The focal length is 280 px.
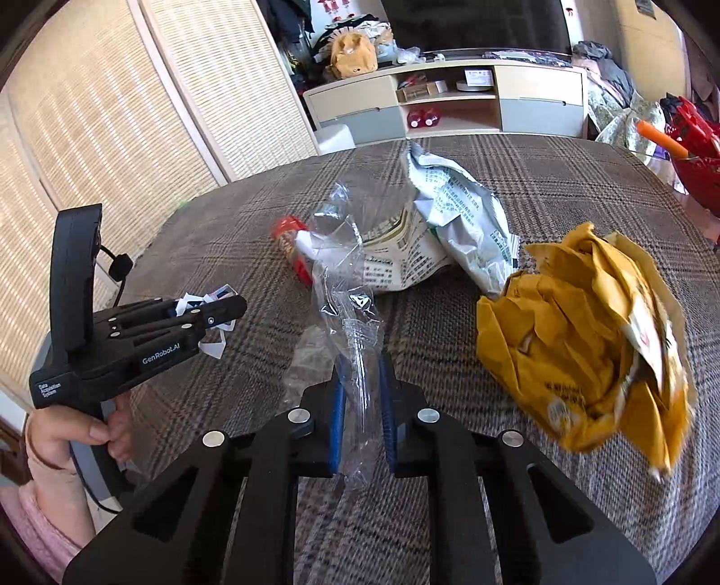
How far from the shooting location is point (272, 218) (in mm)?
343

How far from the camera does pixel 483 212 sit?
0.15 meters

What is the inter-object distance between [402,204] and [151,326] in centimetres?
24.6

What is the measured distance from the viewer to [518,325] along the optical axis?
105 millimetres

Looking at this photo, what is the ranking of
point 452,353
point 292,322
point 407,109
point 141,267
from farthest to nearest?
point 407,109 → point 141,267 → point 292,322 → point 452,353

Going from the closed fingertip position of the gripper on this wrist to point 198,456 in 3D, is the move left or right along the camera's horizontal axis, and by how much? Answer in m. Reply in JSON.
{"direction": "left", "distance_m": 0.043}

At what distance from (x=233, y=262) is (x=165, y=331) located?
0.18m

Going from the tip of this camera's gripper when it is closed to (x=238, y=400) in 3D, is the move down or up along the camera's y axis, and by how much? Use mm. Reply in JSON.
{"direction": "down", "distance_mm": 38}

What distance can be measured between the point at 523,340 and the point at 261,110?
99.6 centimetres

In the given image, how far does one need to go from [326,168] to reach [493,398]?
0.40 metres

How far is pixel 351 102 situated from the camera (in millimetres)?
1180

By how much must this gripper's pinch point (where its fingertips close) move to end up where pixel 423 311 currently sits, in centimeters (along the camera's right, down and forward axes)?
(4.1, -2.7, 5.1)

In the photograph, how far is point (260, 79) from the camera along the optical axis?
697mm

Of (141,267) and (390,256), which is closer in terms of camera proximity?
(390,256)

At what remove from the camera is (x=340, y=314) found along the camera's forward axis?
0.12 metres

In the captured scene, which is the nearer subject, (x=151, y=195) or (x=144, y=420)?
(x=144, y=420)

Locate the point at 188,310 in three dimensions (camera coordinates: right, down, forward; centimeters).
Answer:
(-13.2, 1.1, 18.7)

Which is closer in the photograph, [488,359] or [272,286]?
[488,359]

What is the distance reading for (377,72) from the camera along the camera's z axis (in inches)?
40.38

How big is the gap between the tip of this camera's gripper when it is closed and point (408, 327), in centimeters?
5.8

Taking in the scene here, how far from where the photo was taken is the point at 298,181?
40.4 centimetres

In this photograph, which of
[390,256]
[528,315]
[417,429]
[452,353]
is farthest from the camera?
[390,256]

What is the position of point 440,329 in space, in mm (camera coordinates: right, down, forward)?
(50, 21, 167)

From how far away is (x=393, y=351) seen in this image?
0.17 metres

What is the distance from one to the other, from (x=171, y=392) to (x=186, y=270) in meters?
0.20

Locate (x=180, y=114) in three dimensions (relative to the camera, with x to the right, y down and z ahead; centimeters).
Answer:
(-48.1, -49.0, 50.7)

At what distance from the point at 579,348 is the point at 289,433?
105mm
